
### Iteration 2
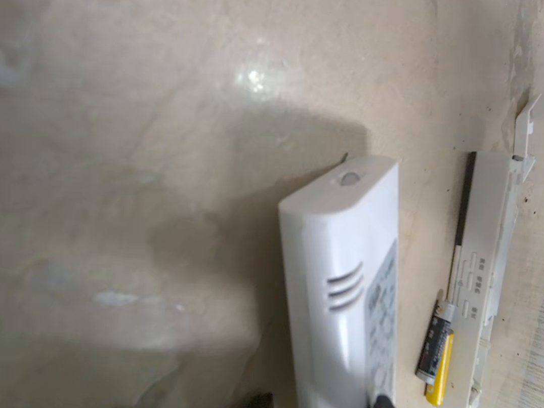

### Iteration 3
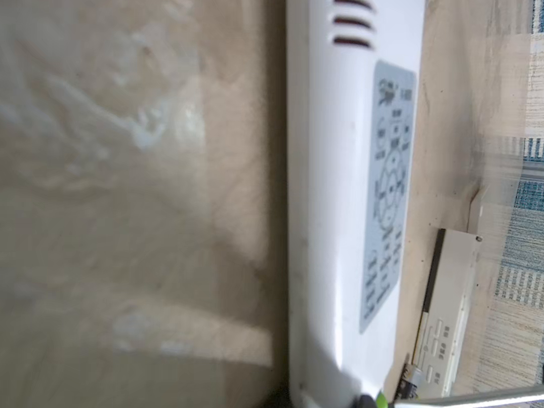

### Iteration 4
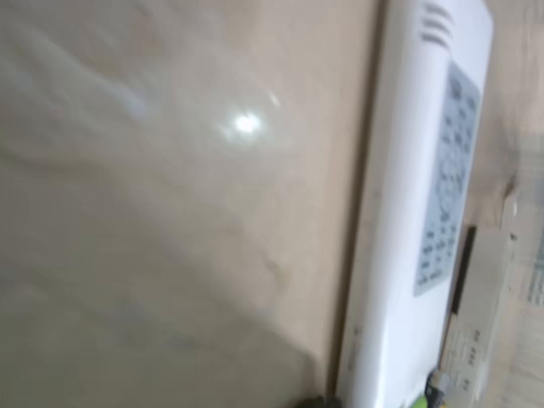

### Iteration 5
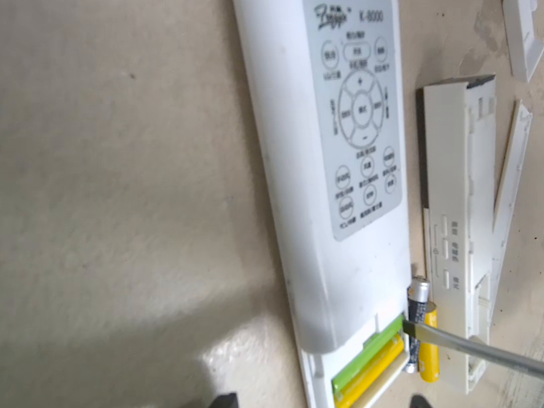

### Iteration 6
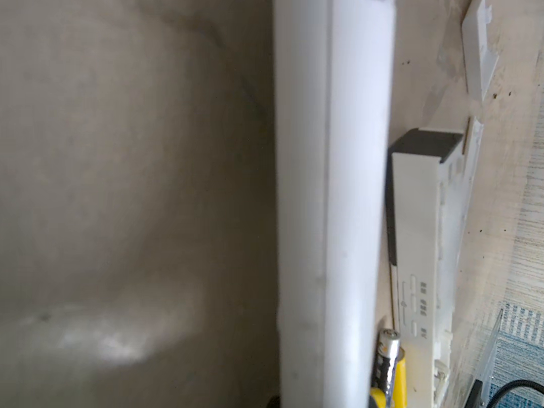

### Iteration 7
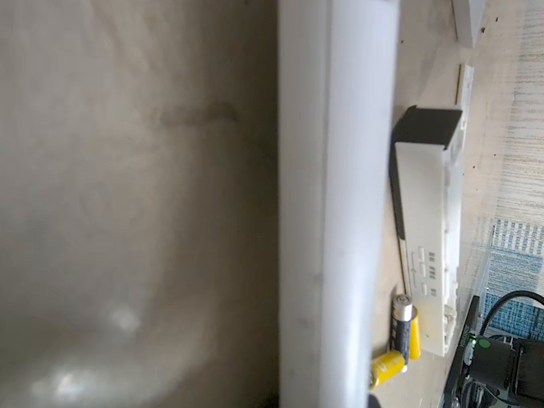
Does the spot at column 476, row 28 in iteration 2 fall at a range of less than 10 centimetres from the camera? No.
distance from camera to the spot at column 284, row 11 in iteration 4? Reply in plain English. The distance between the lens and the spot at column 284, row 11 in iteration 4 is 6.7 centimetres.
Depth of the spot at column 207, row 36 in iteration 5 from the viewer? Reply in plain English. The z-distance from the camera to the spot at column 207, row 36 in iteration 5 is 8.6 centimetres.
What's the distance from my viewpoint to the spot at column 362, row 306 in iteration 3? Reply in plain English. The range from the camera to the spot at column 362, row 306 in iteration 3 is 7.8 centimetres.
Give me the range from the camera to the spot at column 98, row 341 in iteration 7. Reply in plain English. Relative to the camera, the spot at column 98, row 341 in iteration 7 sits at a depth of 5.4 centimetres.
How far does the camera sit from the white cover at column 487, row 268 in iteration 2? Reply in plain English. From where the picture was taken, the white cover at column 487, row 268 in iteration 2 is about 17.2 centimetres away.
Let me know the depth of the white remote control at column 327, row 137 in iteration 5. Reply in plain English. The distance between the camera and the white remote control at column 327, row 137 in iteration 5 comes out to 8.8 centimetres.
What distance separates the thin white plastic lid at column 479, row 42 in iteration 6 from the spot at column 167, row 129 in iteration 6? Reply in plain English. The distance separating the thin white plastic lid at column 479, row 42 in iteration 6 and the spot at column 167, row 129 in iteration 6 is roughly 18.2 centimetres.
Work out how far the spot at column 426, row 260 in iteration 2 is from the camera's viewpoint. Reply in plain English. The camera sees the spot at column 426, row 260 in iteration 2 at a depth of 16.2 centimetres.
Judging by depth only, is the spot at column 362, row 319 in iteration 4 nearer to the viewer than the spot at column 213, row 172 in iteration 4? No.
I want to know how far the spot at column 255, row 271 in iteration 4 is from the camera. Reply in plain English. Looking through the camera, the spot at column 255, row 271 in iteration 4 is about 7.3 centimetres away.
